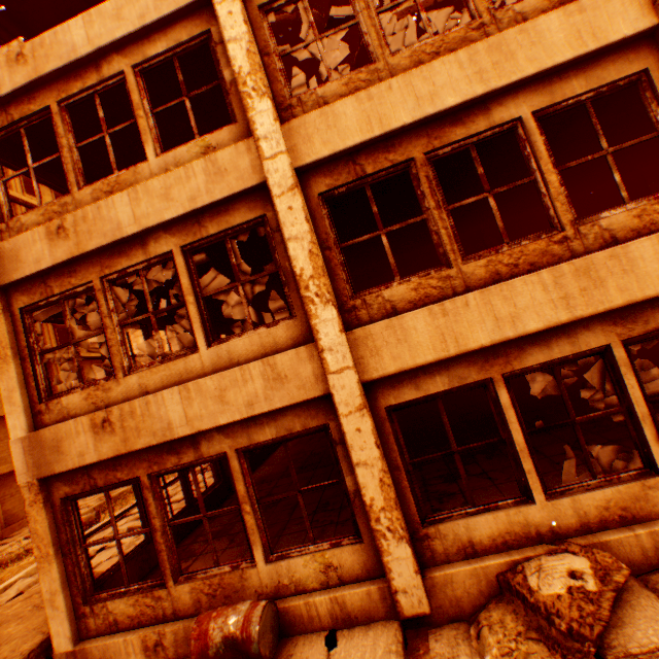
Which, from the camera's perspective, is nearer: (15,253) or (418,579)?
(418,579)

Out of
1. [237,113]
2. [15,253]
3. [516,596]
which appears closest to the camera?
[516,596]

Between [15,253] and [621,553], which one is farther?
[15,253]

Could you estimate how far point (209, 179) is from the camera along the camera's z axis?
15.3ft

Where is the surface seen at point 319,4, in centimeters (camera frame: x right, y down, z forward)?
(-43, -1419, 1439)

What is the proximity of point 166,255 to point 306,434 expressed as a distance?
332cm

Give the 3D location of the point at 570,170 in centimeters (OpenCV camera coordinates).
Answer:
(626, -413, 855)

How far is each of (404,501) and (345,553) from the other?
1.02 meters

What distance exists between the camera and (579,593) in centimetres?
325

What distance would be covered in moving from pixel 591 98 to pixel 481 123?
4.39 ft

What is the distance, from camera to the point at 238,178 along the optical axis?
4598 millimetres

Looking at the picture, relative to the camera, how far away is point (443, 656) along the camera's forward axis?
3.48 metres

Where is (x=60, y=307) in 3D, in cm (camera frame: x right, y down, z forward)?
(-499, -41, 611)

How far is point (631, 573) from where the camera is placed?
3.63 metres

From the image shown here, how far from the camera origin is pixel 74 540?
493 cm

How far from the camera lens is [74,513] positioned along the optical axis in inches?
196

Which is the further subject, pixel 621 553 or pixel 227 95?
pixel 227 95

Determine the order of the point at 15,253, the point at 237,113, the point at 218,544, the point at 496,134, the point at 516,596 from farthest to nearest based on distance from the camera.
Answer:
1. the point at 218,544
2. the point at 15,253
3. the point at 237,113
4. the point at 496,134
5. the point at 516,596

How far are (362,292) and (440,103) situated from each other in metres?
2.59

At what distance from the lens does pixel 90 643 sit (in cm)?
464

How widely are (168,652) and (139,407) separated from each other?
3286 mm

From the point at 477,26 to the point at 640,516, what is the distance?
249 inches

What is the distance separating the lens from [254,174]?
15.0 ft
